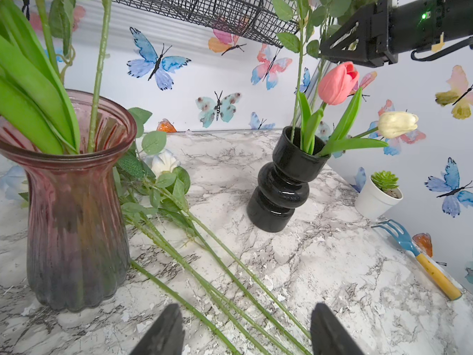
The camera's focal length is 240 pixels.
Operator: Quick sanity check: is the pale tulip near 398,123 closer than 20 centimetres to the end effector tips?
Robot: Nope
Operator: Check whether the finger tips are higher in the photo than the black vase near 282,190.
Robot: Nope
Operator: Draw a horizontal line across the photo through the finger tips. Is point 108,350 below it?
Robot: Yep
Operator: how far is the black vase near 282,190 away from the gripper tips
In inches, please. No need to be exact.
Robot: Around 13 inches
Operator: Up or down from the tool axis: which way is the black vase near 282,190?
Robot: Down
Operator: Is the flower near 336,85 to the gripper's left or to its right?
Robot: Right
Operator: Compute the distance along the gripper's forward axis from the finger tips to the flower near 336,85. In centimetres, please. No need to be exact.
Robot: Around 21 centimetres
